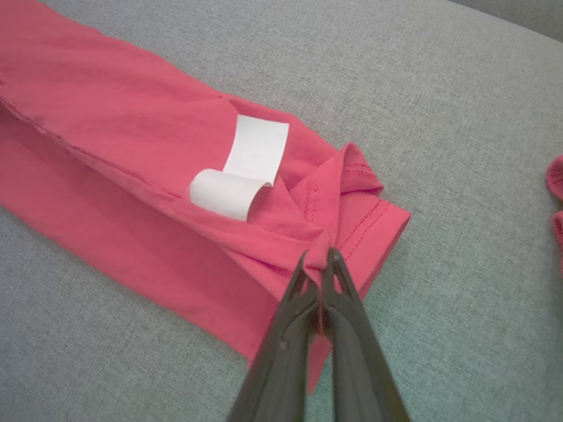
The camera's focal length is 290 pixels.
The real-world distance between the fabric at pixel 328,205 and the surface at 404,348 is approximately 0.083m.
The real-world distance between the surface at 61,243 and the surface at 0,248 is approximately 0.052m.
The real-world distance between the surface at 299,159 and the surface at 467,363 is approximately 0.136m.
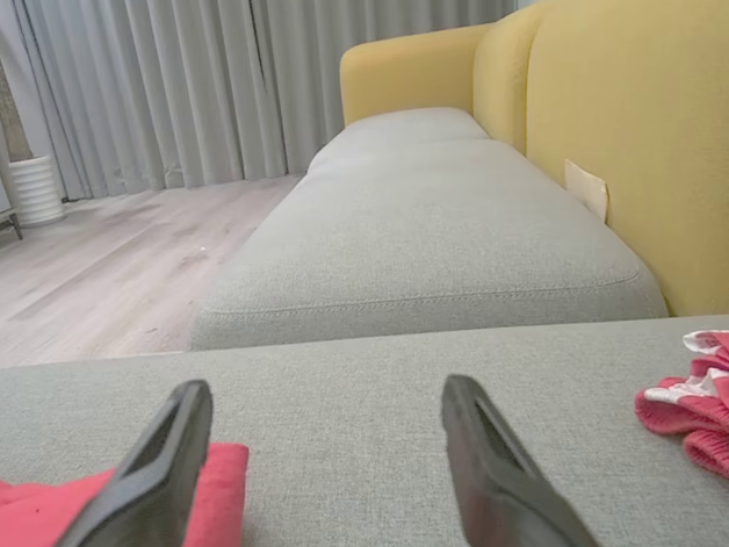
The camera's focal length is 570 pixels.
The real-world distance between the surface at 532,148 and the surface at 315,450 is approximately 1.343m.
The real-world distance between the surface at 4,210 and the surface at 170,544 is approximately 3.343m.
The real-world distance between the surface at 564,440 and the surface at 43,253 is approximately 2.790m.
